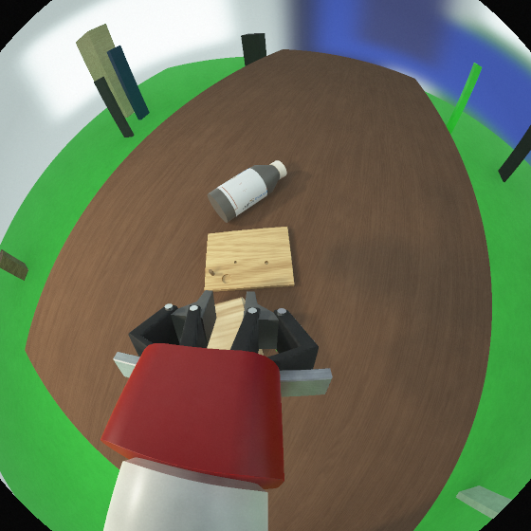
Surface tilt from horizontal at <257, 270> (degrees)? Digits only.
0
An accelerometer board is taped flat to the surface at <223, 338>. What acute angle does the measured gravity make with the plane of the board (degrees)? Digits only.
90
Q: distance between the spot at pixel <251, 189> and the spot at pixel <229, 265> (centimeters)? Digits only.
11.0
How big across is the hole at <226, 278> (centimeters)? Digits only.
1.3
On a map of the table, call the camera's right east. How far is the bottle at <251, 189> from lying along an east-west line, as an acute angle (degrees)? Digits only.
40
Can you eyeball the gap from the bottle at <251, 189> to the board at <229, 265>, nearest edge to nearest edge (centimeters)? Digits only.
1.4
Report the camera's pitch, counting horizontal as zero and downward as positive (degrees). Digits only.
67
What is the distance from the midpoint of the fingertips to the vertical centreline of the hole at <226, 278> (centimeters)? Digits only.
7.1
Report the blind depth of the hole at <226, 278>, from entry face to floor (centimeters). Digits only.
0.3
